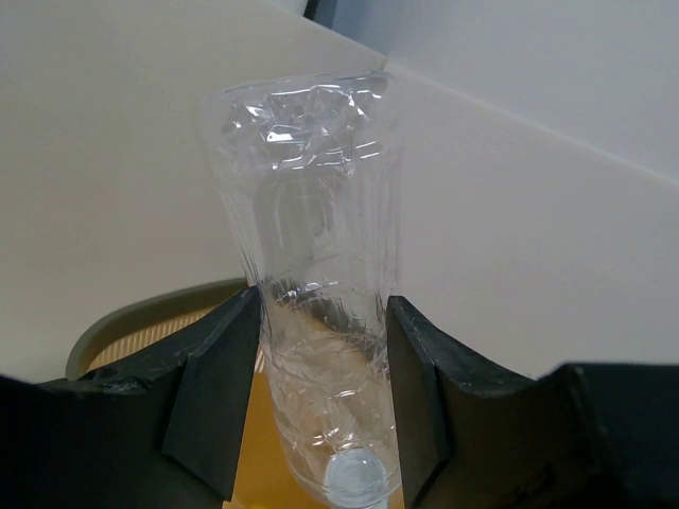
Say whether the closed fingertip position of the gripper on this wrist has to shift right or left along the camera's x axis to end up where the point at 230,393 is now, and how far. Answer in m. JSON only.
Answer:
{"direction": "left", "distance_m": 0.022}

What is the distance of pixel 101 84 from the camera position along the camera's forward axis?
15.77 inches

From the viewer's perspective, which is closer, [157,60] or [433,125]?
[157,60]

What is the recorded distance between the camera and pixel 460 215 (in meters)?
0.589

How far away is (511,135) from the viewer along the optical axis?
53.2 cm

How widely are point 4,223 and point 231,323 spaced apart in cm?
42.8

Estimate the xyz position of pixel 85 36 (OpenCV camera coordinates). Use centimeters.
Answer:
(-23.0, -20.1, 37.3)

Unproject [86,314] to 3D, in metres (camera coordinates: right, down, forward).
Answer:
(-0.325, 0.072, 0.531)

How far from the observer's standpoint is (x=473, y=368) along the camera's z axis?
0.082 meters

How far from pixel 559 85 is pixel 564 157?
0.085 meters

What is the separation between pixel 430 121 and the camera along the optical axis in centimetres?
60.6

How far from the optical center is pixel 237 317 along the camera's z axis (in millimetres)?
117

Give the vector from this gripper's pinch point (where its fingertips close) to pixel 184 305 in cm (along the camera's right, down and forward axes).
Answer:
(-12.9, 2.5, 21.3)

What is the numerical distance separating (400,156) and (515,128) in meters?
0.166

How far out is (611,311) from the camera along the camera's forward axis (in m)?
0.477

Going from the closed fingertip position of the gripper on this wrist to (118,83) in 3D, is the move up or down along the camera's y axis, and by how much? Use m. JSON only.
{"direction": "up", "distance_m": 0.191}

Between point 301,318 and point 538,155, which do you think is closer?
point 301,318

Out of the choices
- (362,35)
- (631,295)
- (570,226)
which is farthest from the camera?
(362,35)

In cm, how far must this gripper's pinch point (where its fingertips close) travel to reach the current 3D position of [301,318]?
0.9

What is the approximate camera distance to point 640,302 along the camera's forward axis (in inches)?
18.01

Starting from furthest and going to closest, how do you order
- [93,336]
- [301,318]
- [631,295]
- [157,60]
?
[631,295] > [157,60] > [93,336] > [301,318]

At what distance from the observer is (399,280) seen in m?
0.665

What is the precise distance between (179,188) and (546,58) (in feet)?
1.552

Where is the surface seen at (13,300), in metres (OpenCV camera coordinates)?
(-0.362, 0.047, 0.457)

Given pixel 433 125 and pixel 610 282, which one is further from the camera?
pixel 433 125

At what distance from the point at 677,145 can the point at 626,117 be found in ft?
0.188

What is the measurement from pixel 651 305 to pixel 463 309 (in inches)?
8.78
